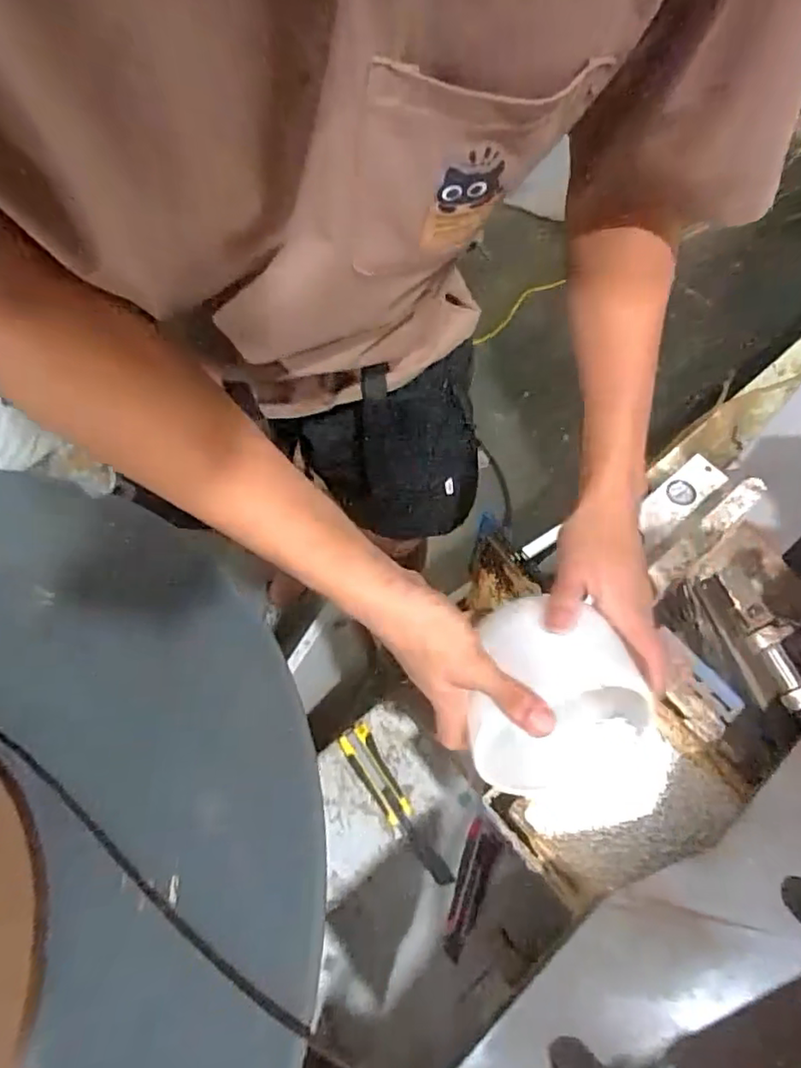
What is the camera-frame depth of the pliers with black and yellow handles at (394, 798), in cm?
73.9
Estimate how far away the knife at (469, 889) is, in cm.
70.1
